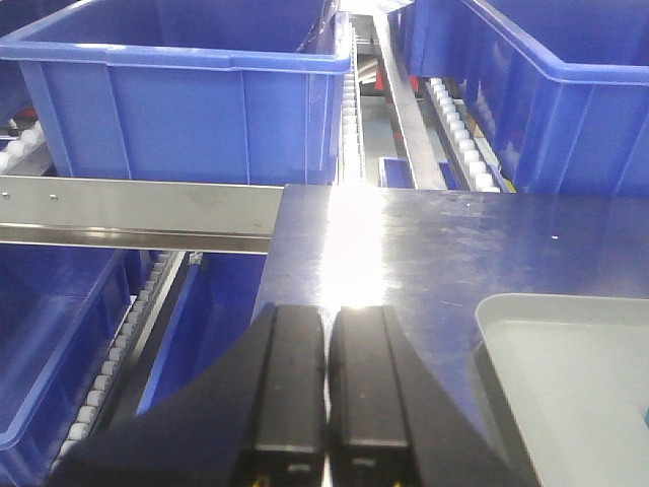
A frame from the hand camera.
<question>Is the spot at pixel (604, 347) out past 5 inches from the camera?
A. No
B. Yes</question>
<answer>B.</answer>
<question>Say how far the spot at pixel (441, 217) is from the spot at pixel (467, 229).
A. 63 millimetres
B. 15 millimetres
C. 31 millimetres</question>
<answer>C.</answer>
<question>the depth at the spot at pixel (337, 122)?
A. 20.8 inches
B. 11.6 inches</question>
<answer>A.</answer>
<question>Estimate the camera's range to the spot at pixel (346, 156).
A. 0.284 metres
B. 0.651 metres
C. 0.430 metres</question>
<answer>B.</answer>
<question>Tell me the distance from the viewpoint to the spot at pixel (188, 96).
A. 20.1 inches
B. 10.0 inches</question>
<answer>A.</answer>
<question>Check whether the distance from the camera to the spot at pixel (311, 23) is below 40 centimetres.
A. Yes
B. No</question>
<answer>B.</answer>
